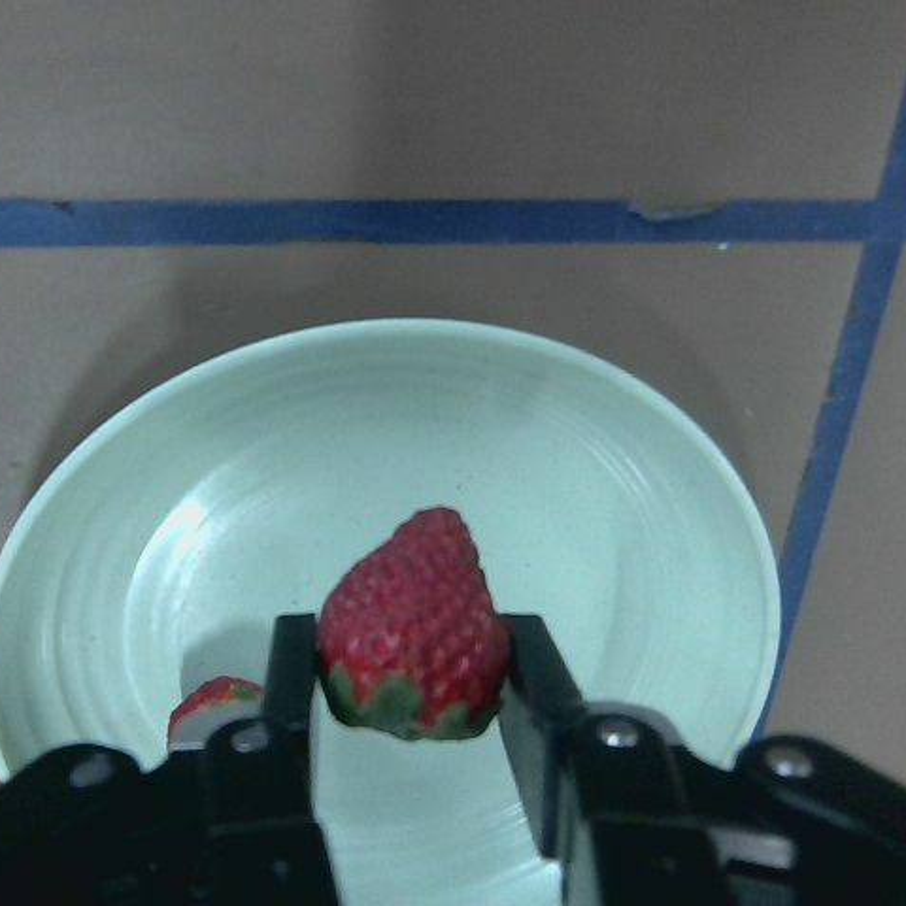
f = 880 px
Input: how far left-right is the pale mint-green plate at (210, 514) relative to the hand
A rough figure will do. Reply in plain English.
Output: Maybe 2 inches to the left.
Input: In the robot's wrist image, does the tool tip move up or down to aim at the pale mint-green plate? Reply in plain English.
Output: The gripper should go up.
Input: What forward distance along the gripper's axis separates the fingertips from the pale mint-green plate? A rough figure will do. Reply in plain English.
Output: Estimated 2 inches.
